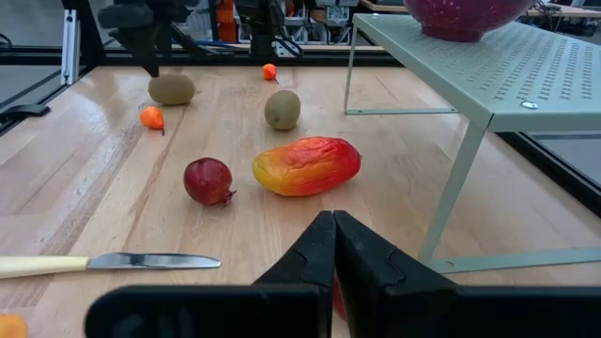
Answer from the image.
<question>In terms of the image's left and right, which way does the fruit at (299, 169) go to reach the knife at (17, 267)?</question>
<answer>left</answer>
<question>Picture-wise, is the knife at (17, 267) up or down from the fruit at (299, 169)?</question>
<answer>down</answer>
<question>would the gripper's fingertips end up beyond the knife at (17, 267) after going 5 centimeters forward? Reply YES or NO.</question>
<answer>NO</answer>
